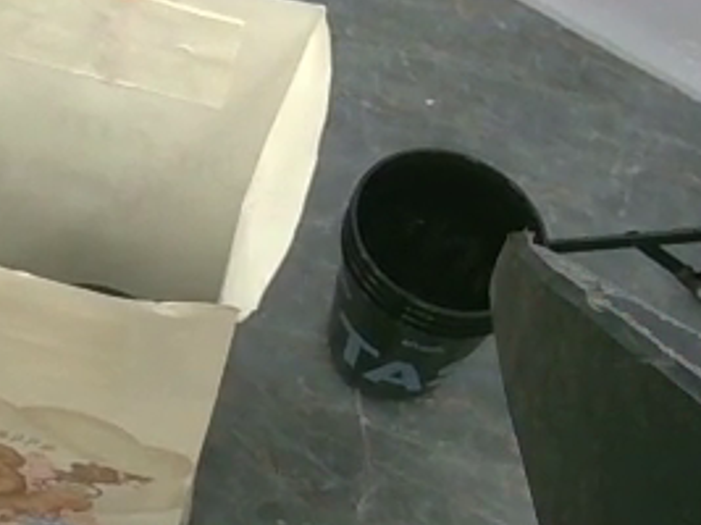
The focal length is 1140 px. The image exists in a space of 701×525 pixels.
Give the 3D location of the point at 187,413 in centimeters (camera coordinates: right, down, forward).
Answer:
(-4.8, 4.3, 32.7)

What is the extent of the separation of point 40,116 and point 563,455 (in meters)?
0.303

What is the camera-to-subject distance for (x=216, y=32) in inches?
13.87

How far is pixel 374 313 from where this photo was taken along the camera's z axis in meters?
0.509

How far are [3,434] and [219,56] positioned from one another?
0.136 m

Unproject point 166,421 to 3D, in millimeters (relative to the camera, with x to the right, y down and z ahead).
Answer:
(-54, 46, 331)

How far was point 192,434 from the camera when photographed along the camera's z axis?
0.339 m

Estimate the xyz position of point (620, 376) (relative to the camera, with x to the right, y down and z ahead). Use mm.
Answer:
(25, 10, 113)

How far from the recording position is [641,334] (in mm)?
114

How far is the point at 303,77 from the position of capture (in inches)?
13.37

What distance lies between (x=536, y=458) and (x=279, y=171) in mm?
195

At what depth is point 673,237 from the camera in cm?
62.6

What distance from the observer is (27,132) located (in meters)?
0.400

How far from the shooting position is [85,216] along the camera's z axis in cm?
43.4

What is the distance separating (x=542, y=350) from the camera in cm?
13.6
